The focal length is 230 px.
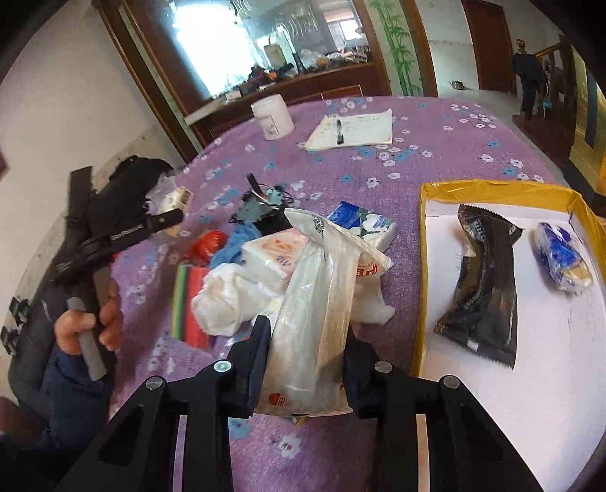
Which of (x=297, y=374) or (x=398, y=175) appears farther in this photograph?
(x=398, y=175)

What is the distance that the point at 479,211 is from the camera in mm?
158

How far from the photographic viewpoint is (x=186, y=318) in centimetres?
21.1

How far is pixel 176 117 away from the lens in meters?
1.339

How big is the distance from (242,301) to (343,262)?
0.371ft

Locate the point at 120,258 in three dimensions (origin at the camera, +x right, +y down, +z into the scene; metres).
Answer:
(-0.432, -0.007, 0.443)

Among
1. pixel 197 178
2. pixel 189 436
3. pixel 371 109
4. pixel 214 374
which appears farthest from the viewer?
pixel 197 178

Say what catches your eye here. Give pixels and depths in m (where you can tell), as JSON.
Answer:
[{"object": "black wrapper", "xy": [484, 284], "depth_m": 0.125}, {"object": "clear plastic bag", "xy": [318, 302]}, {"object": "small blue-and-white packet", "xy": [560, 253]}]

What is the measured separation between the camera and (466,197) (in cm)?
19.0

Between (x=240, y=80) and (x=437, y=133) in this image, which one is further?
(x=240, y=80)

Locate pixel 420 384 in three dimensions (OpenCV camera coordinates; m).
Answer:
(0.045, 0.045, 0.068)

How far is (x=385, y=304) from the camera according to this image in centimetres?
18.5

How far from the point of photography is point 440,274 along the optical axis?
0.180 meters

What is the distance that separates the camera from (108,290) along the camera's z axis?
187 mm

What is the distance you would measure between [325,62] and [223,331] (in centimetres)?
132.6

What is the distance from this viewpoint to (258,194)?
9.76 inches

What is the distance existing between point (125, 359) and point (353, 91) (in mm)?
1320

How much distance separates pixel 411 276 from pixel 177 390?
0.641 ft
